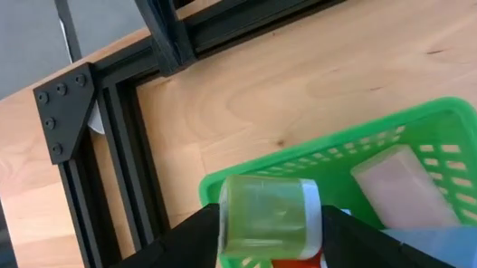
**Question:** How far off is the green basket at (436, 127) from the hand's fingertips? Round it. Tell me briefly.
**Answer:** 3 inches in a straight line.

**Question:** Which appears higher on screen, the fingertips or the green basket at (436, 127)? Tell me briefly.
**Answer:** In the picture, the green basket at (436, 127) appears higher than the fingertips.

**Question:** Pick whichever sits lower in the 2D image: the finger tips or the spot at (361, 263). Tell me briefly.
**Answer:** The spot at (361, 263) is lower in the 2D image.

